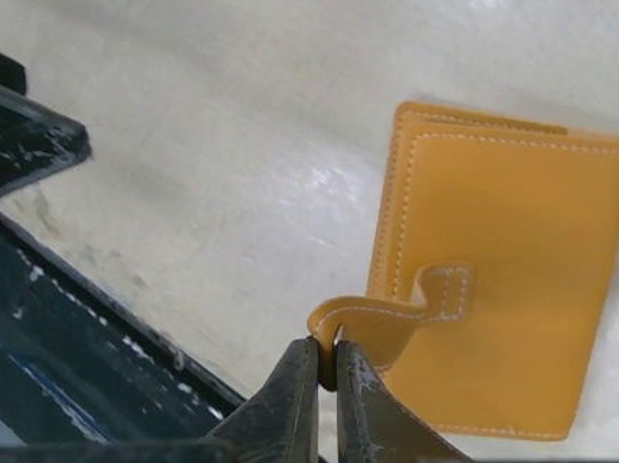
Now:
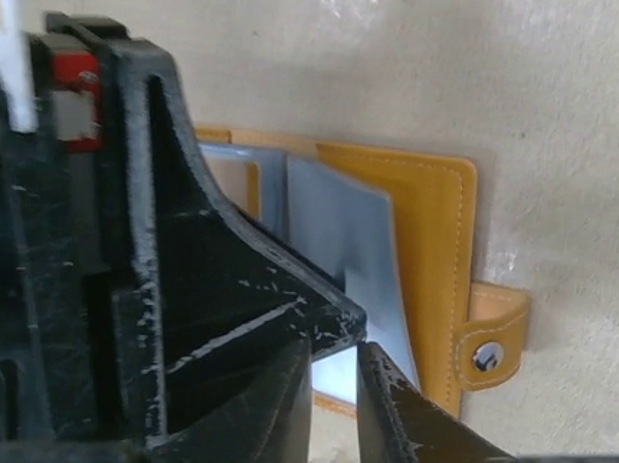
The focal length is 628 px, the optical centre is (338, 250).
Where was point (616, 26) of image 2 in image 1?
out of view
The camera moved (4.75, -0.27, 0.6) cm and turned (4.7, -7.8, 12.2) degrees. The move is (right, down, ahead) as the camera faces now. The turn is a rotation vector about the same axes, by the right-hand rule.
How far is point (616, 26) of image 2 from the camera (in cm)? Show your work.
In image 1: out of view, so can't triangulate
Depth by eye ≈ 16.4 cm
